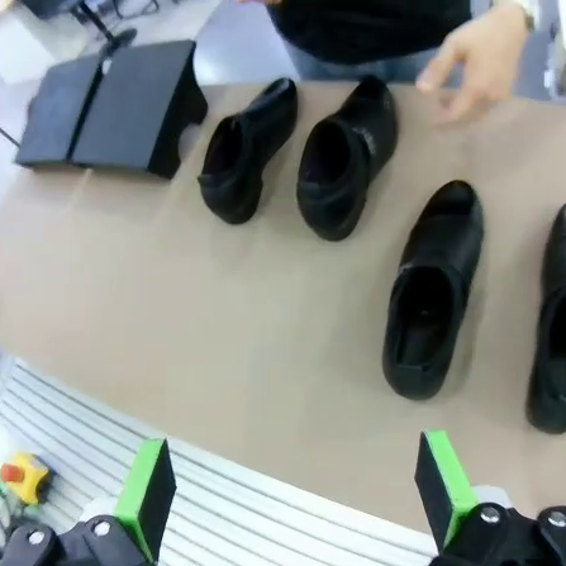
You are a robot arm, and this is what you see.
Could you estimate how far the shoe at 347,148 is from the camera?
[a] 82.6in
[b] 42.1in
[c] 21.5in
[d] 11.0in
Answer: [c] 21.5in
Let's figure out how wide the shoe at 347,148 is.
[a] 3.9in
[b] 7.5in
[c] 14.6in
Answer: [a] 3.9in
